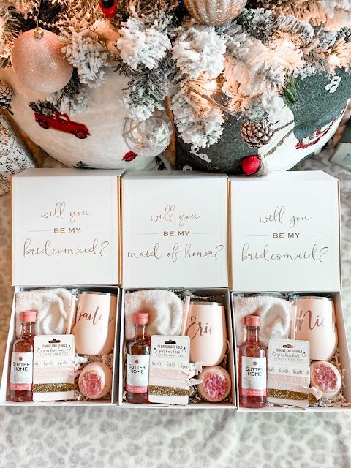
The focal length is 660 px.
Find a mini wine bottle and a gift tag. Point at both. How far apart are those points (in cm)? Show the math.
Mini wine bottle: at (252, 367), depth ≈ 121.7 cm
Gift tag: at (53, 368), depth ≈ 123.8 cm
Gap across the image ≈ 36.9 cm
Depth gap = 123.8 - 121.7 = 2.1 cm
Distance = √(gap across the image² + depth gap²) = √(36.9² + 2.1²) = 37.0 cm
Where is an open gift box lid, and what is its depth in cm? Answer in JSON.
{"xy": [285, 232], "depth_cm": 124.7}
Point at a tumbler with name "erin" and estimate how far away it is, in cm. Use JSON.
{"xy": [206, 333], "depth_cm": 123.5}
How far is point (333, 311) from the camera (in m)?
1.26
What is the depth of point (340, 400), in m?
1.25
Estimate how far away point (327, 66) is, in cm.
102.6
